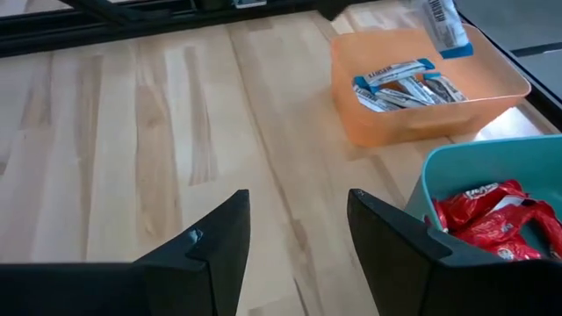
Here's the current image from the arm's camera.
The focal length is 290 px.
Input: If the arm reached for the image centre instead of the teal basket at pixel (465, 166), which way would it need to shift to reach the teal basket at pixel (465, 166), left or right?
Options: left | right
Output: right
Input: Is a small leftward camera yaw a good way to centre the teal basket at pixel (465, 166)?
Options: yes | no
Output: no
